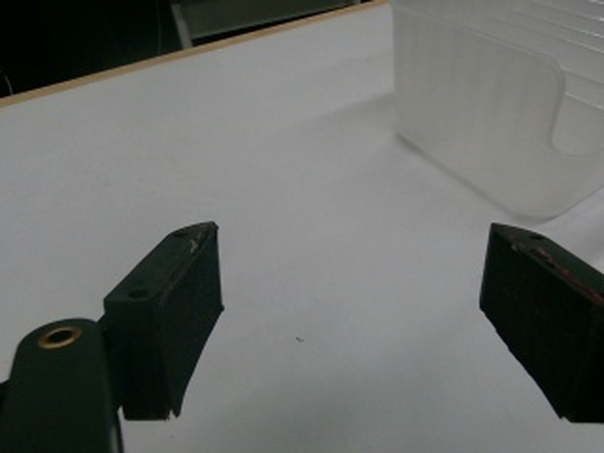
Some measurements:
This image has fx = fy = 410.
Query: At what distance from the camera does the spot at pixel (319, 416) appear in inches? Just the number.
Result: 6.5
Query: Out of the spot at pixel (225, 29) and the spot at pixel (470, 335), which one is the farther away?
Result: spot at pixel (225, 29)
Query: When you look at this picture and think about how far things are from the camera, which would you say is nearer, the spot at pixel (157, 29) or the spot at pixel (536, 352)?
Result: spot at pixel (536, 352)
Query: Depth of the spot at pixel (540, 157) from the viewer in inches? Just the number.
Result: 7.9
